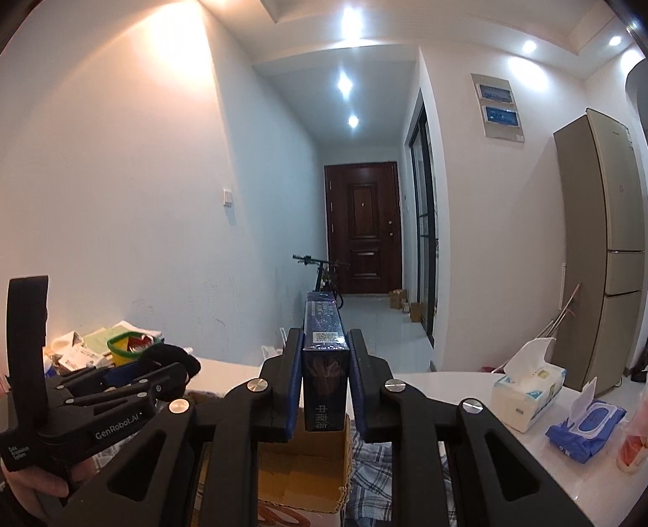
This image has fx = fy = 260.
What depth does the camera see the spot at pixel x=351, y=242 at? 419.6 centimeters.
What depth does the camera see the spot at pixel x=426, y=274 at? 261.2 centimeters.
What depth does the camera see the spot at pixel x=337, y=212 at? 418.6 centimeters.
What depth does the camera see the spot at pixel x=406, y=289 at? 363.8 centimeters.
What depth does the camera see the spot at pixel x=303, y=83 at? 194.0 centimeters.
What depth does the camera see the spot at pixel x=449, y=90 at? 126.2 centimeters.
